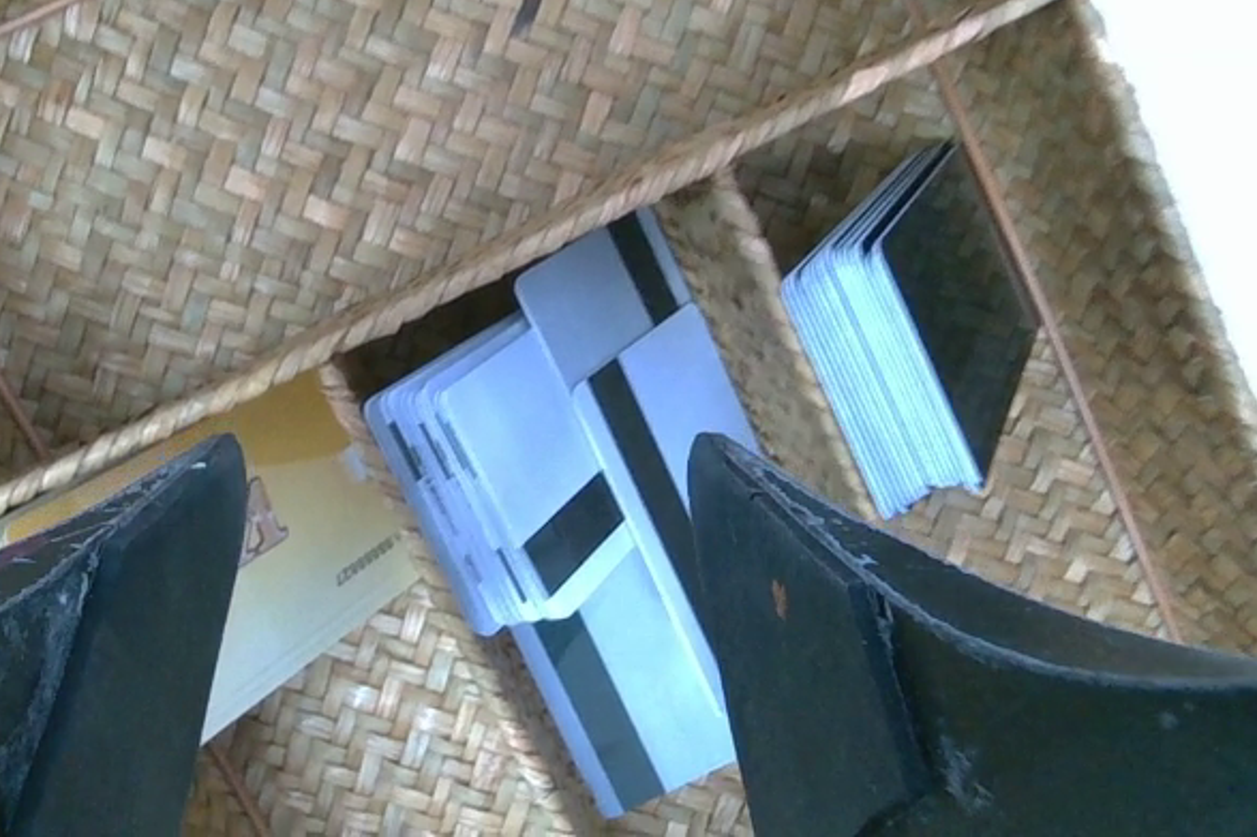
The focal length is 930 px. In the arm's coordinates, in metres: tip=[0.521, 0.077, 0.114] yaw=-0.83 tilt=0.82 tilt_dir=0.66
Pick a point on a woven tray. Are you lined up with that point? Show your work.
Woven tray: pixel (146, 135)
Spot straight below the gripper: (454, 424)
Gap right in the image ≈ -0.071 m
Gap up in the image ≈ 0.063 m
Image right, in the arm's axes = (cos(yaw), sin(yaw)) = (cos(-0.83), sin(-0.83)) = (0.675, -0.738)
Image up, in the arm's axes = (-sin(yaw), cos(yaw)) = (0.738, 0.675)
Move = gap right × image right + gap up × image up = -0.071 × (0.675, -0.738) + 0.063 × (0.738, 0.675) = (-0.001, 0.095) m
New position = tip + move = (0.521, 0.077) + (-0.001, 0.095) = (0.520, 0.172) m
Distance to move = √((-0.001)² + 0.095²) = 0.095 m
Lined up (within 0.02 m)? 0.095 ≥ 0.02, so no
